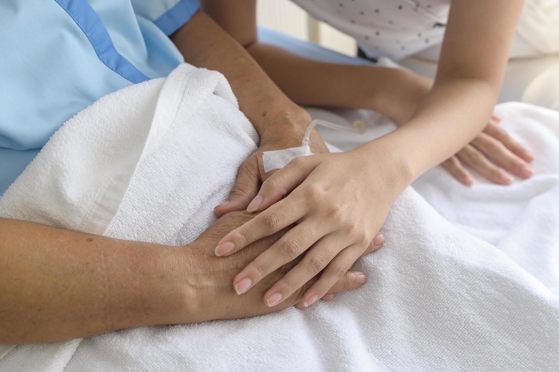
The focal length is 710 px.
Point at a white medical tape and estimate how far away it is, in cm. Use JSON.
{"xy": [283, 157], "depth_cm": 65.1}
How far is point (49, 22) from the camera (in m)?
0.612
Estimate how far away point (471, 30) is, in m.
0.729
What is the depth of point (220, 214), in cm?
61.1
